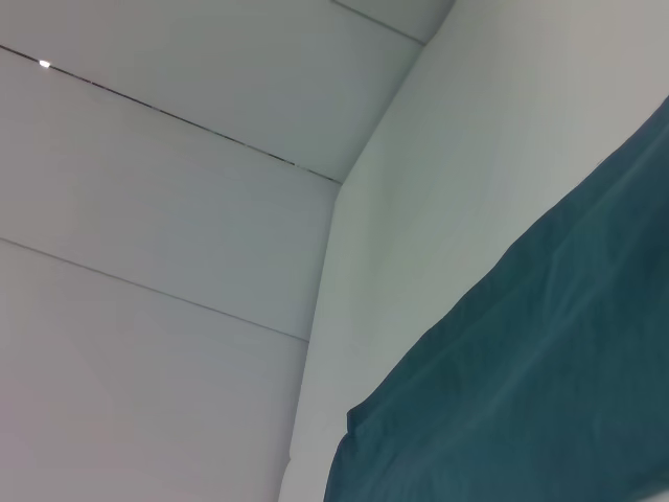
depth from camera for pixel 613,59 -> ~46.9 cm
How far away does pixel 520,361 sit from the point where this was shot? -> ~44.4 cm
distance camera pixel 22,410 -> ~91.2 cm
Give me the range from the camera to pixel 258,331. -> ~110.8 cm
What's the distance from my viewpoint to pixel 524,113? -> ~58.8 cm
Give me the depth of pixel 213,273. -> ~113.7 cm
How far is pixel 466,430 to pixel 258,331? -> ~67.1 cm
